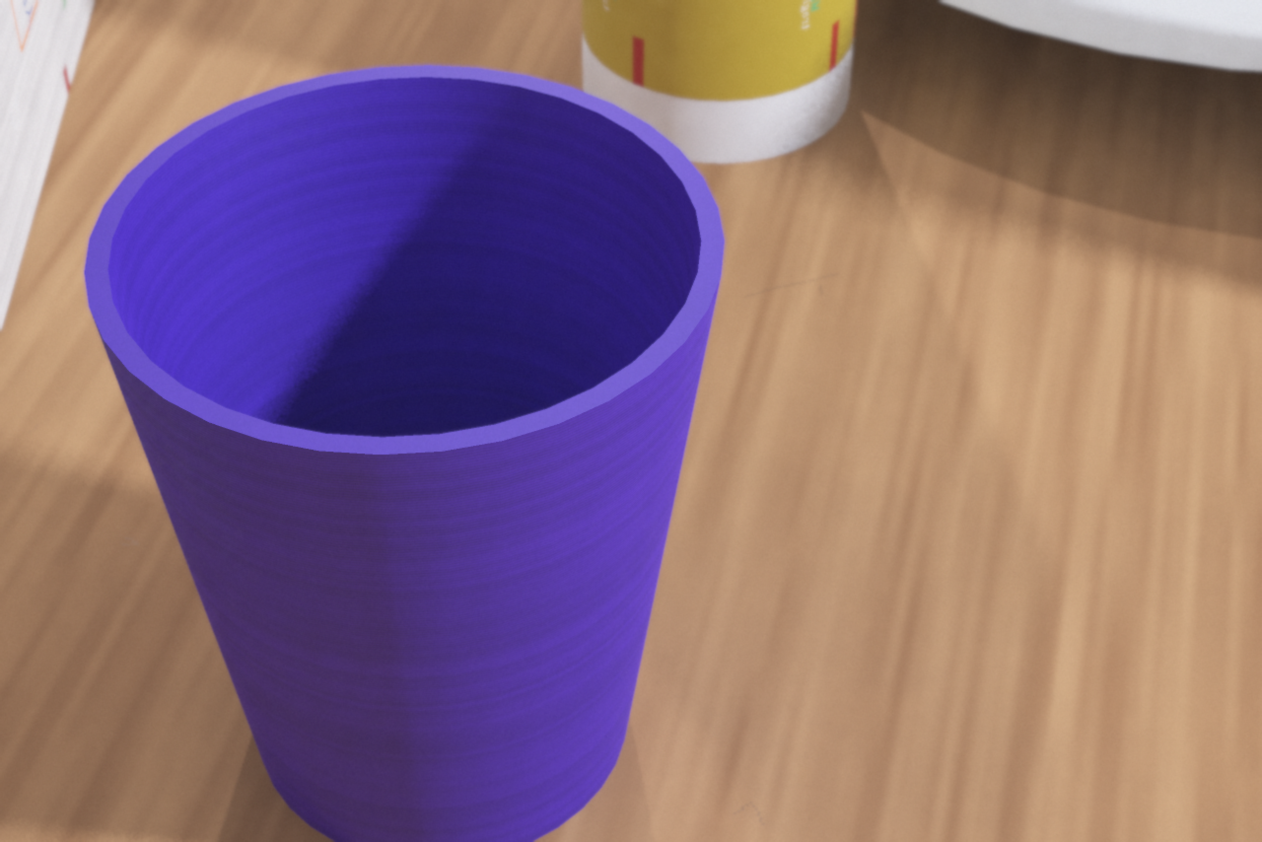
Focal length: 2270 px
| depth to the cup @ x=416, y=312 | 34.1 cm |
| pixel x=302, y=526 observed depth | 27.4 cm |
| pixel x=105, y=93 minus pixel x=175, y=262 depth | 17.1 cm |
